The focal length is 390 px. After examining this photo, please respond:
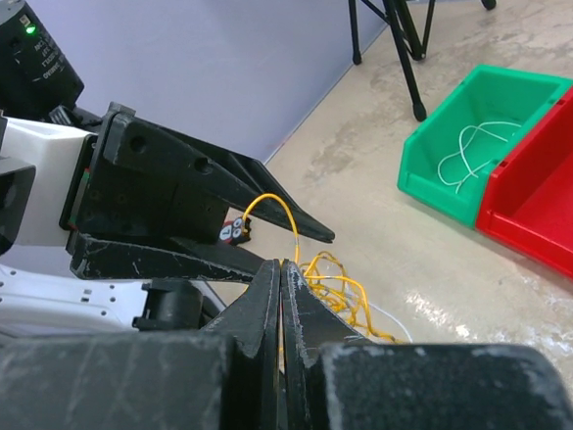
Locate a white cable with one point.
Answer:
[461, 152]

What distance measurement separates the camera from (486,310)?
39.7cm

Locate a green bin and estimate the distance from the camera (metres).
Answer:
(432,173), 0.520 metres

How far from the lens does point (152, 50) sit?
0.641 m

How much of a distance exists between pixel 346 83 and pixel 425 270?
0.460m

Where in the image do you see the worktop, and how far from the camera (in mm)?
(405,247), 492 mm

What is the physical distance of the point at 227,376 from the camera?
1.40 inches

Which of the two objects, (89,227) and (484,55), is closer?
(89,227)

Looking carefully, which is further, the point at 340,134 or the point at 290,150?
the point at 290,150

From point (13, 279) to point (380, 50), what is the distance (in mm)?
729

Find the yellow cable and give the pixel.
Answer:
(341, 294)

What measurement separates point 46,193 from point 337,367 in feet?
0.594

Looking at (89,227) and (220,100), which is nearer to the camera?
(89,227)

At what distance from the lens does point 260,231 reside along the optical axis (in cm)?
66.3

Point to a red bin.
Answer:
(542, 227)

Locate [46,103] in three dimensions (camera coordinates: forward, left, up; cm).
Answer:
(21.3, 13.4, 6.2)

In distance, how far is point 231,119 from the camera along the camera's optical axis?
0.761 m

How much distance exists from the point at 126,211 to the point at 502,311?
37.3cm

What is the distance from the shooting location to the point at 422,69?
2.204ft

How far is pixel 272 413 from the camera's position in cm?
6.1

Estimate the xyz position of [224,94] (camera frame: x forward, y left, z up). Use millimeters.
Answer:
(736, 117, 229)

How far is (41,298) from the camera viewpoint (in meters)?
0.424
